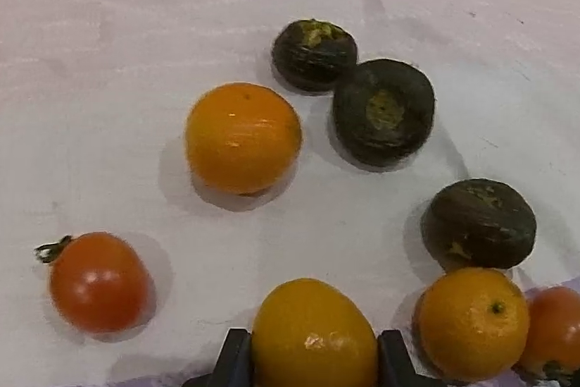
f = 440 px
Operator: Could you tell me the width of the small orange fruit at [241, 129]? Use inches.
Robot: 1.5 inches
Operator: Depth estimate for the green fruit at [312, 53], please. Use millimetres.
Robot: 167 millimetres
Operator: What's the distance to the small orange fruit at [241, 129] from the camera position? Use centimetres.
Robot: 13.3 centimetres
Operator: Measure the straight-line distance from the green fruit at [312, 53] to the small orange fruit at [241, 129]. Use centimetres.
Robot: 5.8 centimetres
